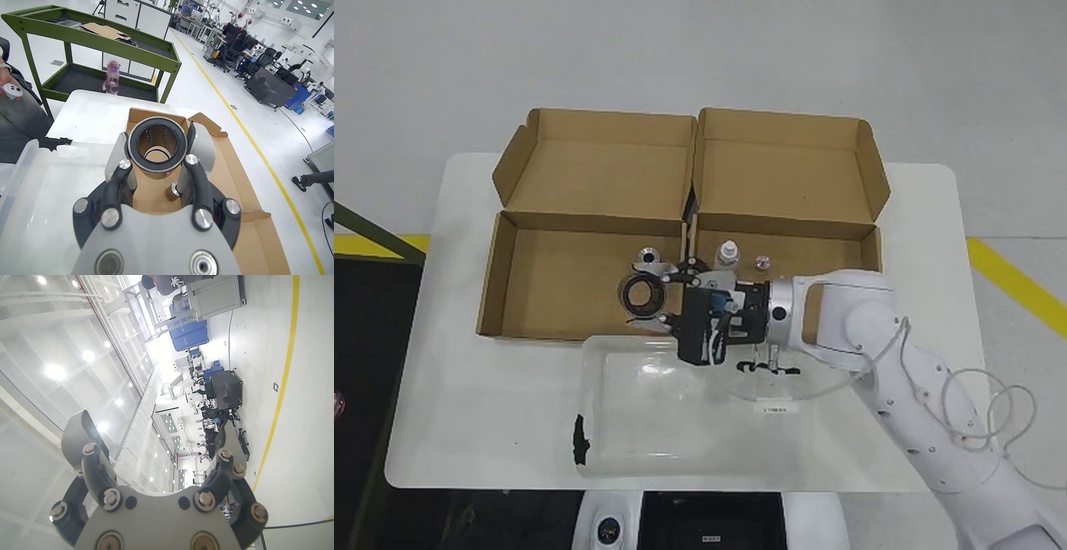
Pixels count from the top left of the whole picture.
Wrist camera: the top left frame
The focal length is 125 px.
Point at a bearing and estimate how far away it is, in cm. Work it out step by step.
Pixel: (158, 120)
Endpoints: (136, 165), (179, 125)
Span in pixels = √((179 - 136)² + (165 - 125)²) = 59 px
Actual span ≈ 5.0 cm
Depth = focal length · actual span / span in pixels = 125 · 5.0 / 59 = 10.6 cm
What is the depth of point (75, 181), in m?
0.312
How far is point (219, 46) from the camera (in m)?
3.600
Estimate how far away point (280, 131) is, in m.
2.361
